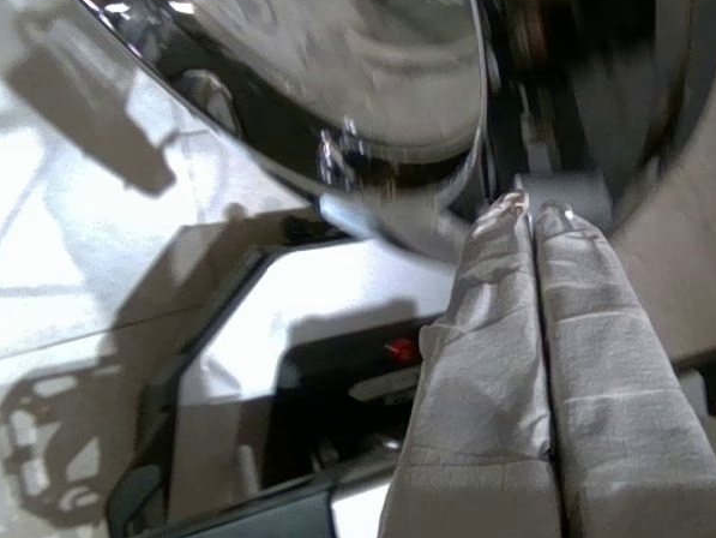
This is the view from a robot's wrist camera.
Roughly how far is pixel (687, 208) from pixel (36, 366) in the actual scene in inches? approximately 40.5 in
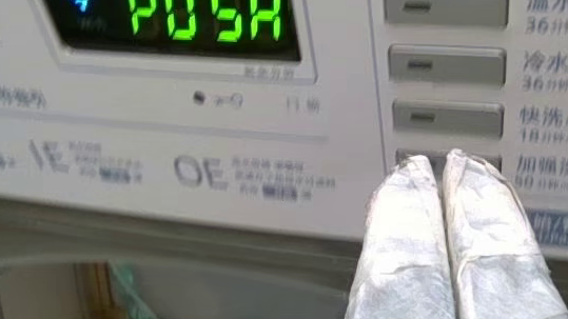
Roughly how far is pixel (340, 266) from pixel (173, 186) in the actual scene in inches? approximately 2.2 in
